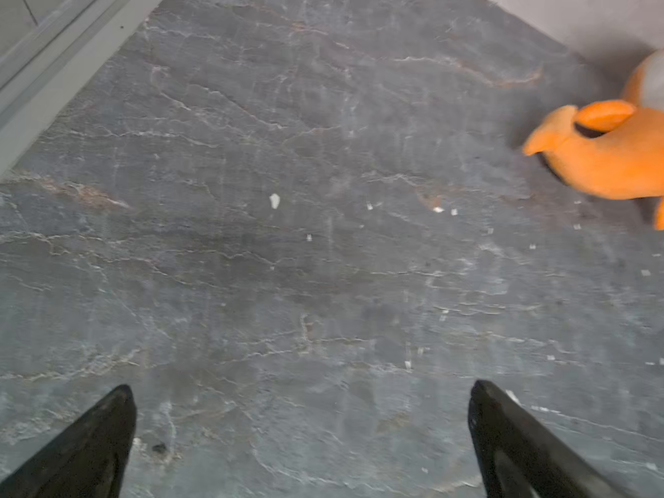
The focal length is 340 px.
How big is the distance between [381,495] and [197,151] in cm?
22.6

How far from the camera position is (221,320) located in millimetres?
199

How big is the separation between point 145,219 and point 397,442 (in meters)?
0.197

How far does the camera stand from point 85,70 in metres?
0.215

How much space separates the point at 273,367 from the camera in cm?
20.1

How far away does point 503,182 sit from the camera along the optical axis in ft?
0.984

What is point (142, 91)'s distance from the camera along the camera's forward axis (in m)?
0.222

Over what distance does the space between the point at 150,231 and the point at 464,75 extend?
307 millimetres

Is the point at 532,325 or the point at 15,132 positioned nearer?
the point at 15,132

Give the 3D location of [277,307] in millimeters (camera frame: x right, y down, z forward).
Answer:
(-35, 33, 211)

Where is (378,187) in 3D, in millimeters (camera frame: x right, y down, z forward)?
(34, -45, 260)

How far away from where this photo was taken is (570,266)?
295 mm

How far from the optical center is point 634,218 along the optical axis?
0.337 m

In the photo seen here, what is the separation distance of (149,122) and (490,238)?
0.877 ft

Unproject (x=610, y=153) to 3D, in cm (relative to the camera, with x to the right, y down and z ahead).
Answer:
(22.3, -7.4, 28.8)

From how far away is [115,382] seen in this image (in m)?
0.174

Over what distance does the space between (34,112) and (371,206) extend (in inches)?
9.30

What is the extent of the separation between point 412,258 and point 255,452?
0.152 meters

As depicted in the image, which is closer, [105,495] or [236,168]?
[105,495]

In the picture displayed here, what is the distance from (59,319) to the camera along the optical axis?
17.3cm

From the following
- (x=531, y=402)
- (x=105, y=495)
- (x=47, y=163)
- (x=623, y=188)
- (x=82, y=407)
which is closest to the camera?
(x=105, y=495)

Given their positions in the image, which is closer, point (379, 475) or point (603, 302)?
point (379, 475)

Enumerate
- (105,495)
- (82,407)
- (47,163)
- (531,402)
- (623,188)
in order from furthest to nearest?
1. (623,188)
2. (531,402)
3. (47,163)
4. (82,407)
5. (105,495)
